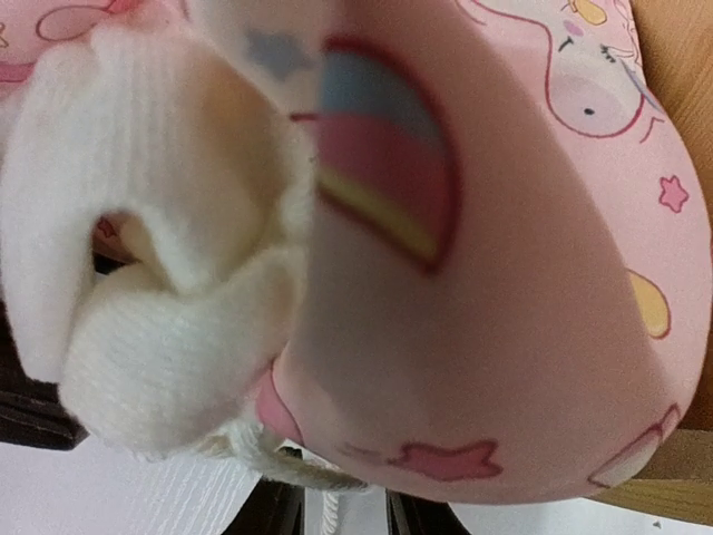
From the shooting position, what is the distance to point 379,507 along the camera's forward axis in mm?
132

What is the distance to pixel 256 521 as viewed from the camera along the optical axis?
0.061m

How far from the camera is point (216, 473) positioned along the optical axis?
144 mm

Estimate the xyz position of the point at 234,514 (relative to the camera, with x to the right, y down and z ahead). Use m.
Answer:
(-0.049, 0.105, 0.135)

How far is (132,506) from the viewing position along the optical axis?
0.139 metres

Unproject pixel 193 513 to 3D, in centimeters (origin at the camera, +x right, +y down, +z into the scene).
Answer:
(-6.9, 10.9, 13.7)

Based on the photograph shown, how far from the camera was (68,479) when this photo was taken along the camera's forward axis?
0.145m

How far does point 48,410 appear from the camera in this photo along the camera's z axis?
0.178 ft

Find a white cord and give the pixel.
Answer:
(334, 515)

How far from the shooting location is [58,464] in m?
0.149

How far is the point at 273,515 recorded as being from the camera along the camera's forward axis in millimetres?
64

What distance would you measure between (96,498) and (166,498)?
1.82 inches
